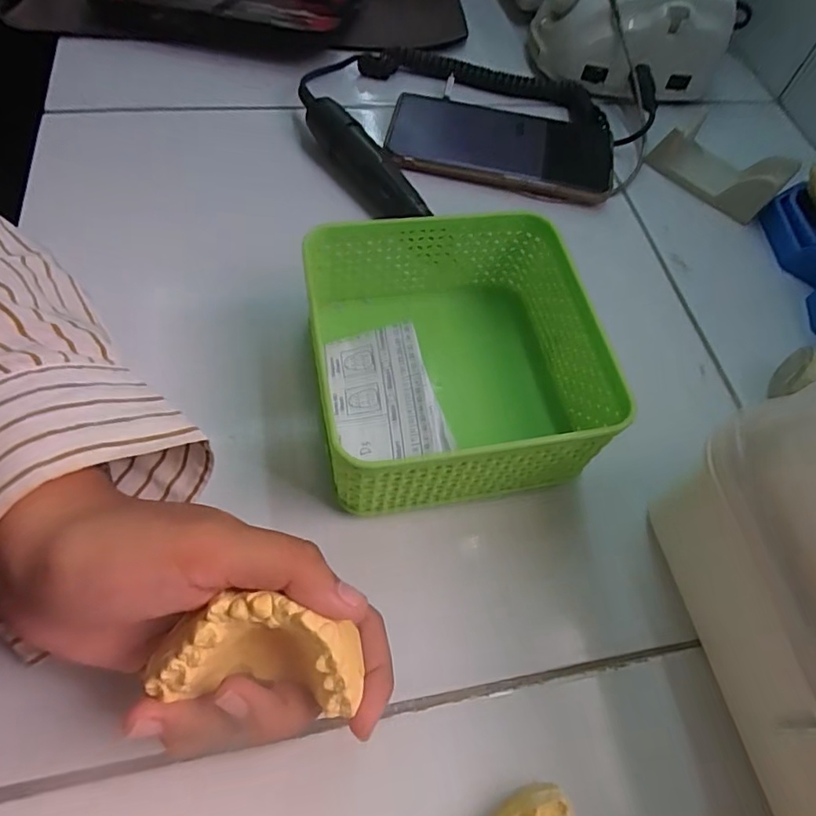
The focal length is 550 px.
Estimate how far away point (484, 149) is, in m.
0.38
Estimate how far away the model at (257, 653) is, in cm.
18.1
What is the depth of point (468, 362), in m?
0.24
